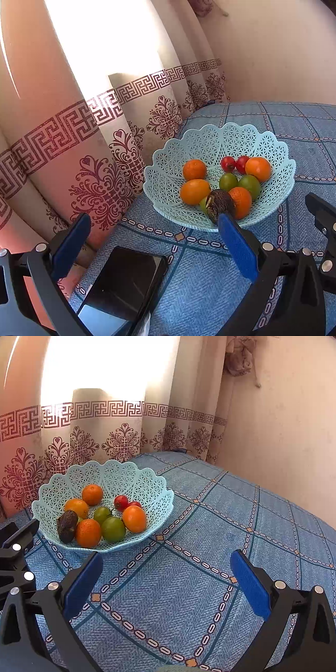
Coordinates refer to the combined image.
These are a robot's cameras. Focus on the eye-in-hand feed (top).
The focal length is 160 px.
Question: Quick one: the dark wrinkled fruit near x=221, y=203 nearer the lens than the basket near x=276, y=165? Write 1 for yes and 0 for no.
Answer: 1

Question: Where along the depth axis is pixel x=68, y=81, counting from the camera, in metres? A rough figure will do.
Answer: 0.15 m

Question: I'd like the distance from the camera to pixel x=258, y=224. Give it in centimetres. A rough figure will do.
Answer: 16 cm

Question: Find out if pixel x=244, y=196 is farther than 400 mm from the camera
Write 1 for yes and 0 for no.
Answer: 0

